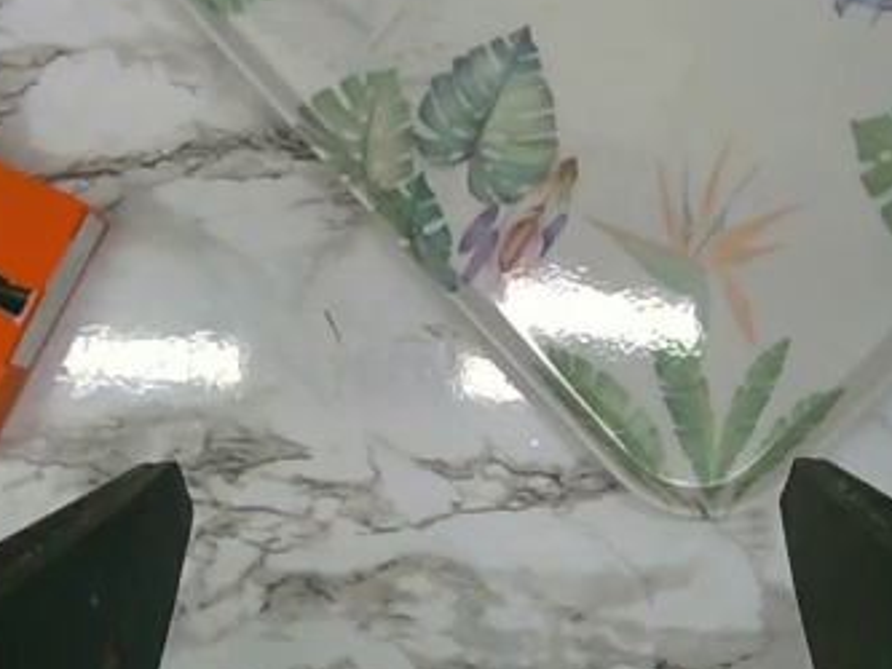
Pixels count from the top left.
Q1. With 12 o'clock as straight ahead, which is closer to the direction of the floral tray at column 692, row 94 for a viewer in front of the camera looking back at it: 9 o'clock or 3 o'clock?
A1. 9 o'clock.

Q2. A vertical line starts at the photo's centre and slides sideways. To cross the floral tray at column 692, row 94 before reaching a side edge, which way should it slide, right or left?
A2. Right.

